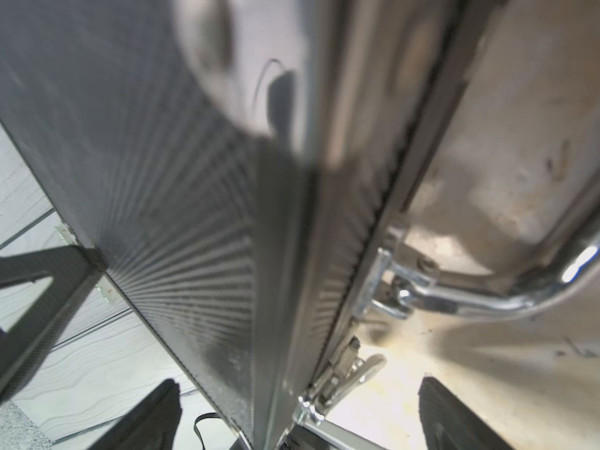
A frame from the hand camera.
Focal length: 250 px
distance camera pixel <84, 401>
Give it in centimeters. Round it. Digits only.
41
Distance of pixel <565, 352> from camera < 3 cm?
No
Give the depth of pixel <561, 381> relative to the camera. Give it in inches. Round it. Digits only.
3
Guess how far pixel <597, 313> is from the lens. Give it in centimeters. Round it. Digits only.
6
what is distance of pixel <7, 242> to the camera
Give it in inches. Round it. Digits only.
14
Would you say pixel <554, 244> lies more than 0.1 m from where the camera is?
No
